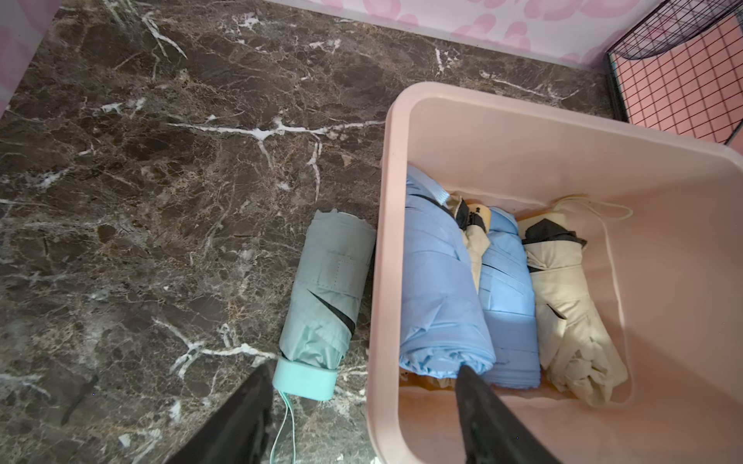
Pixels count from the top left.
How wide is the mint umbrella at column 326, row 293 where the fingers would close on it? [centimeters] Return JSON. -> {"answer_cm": 6.3}
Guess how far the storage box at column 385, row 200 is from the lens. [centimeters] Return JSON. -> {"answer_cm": 14.7}
